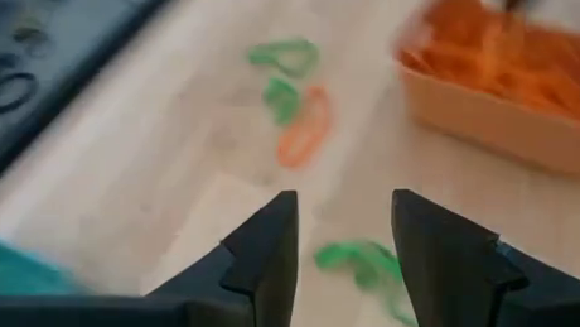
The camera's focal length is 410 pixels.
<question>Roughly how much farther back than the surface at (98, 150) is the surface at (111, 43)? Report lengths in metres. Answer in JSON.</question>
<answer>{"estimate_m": 0.081}</answer>
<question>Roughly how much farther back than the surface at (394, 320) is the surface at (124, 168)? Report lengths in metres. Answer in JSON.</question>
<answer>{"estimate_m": 0.120}</answer>
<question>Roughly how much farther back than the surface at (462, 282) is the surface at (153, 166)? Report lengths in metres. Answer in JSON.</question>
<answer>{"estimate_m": 0.277}</answer>
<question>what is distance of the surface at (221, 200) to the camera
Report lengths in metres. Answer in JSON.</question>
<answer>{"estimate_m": 0.308}</answer>
